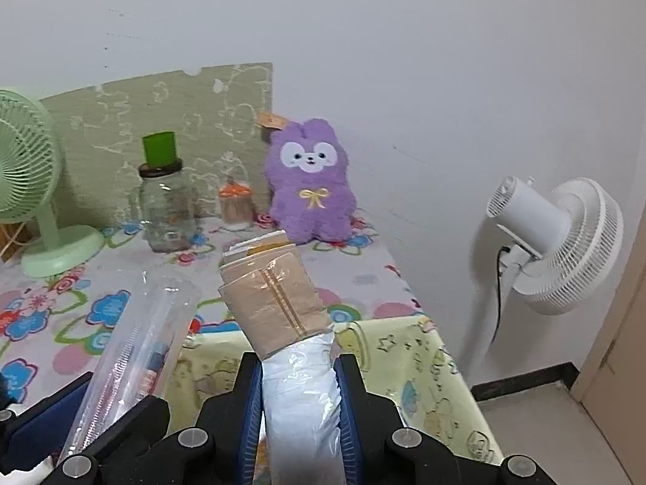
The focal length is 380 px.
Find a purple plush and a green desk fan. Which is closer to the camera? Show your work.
Purple plush: at (305, 163), depth ~ 58.4 cm
Green desk fan: at (0, 143), depth ~ 38.6 cm
Depths: 38.6 < 58.4
Answer: green desk fan
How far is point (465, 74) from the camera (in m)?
0.616
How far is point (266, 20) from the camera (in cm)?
54.9
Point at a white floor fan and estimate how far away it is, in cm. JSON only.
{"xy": [565, 233], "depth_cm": 57.5}
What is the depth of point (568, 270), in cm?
54.0
